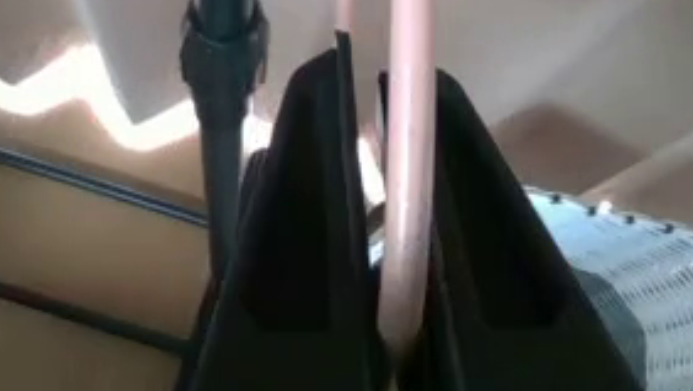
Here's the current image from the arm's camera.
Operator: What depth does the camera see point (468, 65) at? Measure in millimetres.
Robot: Close to 643 millimetres.
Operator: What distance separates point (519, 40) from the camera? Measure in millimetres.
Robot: It's roughly 582 millimetres from the lens.
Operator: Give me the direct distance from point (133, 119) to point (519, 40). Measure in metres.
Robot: Around 0.599 metres.
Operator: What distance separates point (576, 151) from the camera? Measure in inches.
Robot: Maybe 30.6 inches.
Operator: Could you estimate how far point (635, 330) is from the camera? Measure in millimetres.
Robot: Approximately 814 millimetres.
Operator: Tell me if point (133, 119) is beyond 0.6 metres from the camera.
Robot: Yes
